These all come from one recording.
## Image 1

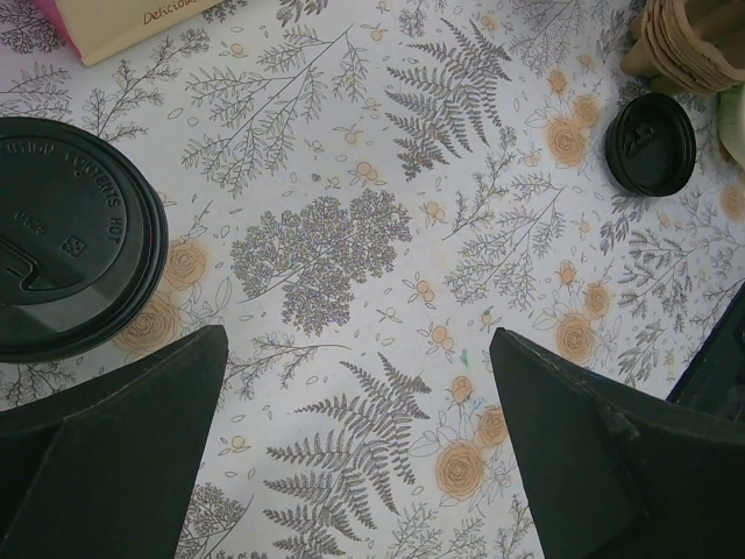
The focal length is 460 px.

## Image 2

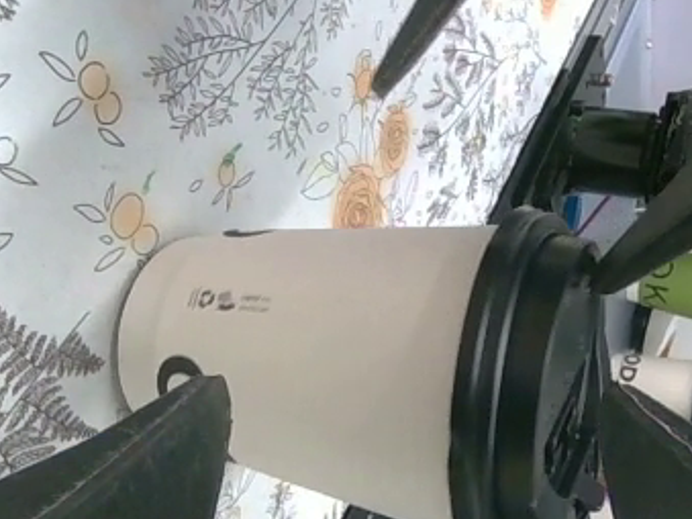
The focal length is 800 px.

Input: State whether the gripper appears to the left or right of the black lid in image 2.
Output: left
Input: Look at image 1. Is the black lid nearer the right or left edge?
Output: left
